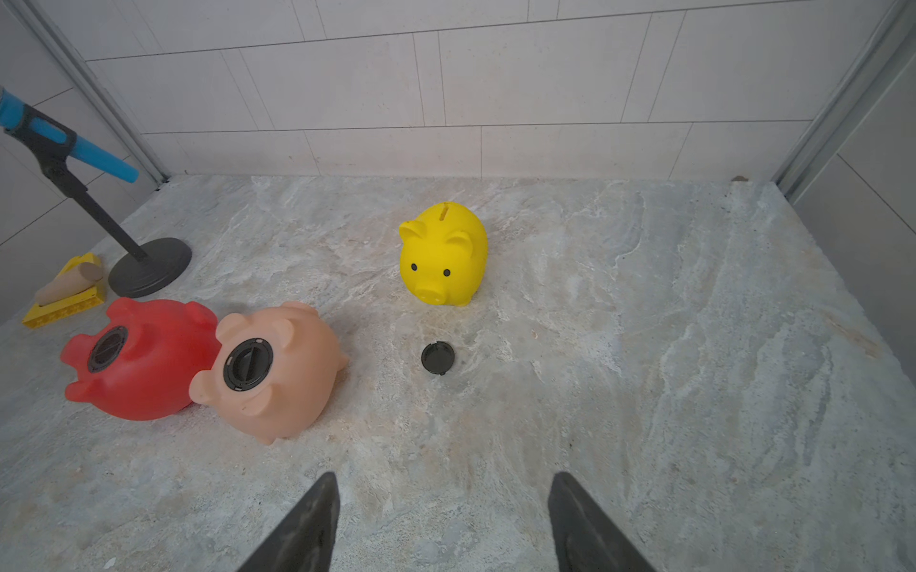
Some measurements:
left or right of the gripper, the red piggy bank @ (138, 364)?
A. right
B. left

B

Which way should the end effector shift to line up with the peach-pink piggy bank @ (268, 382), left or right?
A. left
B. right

A

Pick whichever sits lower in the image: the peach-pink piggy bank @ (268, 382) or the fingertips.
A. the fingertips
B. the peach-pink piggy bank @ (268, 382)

A

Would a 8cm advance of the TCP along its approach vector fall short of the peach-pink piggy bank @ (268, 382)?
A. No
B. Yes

B

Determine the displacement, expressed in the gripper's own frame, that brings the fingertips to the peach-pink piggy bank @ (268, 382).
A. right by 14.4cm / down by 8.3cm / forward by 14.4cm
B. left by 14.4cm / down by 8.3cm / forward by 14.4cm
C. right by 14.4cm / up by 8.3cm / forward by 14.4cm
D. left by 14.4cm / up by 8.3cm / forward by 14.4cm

B

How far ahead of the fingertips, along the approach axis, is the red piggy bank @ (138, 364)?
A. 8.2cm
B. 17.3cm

B

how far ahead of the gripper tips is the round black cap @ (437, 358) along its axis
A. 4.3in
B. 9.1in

B

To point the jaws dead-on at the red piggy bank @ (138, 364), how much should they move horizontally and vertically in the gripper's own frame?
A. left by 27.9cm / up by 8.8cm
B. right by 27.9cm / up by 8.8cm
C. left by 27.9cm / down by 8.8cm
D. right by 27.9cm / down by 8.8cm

C

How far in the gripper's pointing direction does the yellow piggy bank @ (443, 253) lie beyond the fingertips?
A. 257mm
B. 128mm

A

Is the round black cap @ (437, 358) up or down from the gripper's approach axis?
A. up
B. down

B

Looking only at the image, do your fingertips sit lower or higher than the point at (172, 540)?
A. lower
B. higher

B

